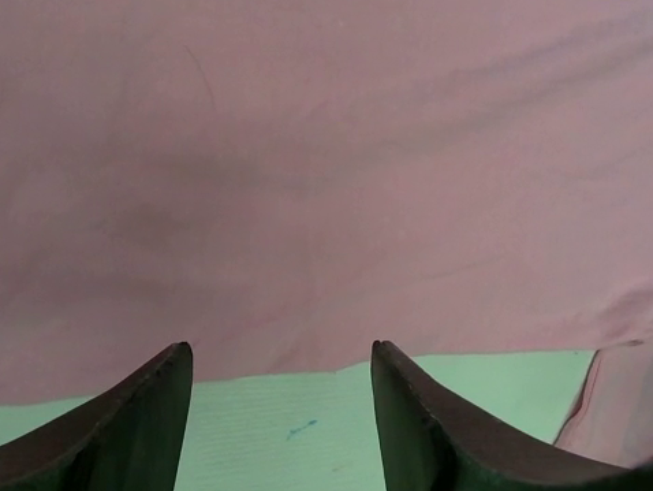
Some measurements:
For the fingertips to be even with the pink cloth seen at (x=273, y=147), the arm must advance 3.5 inches.
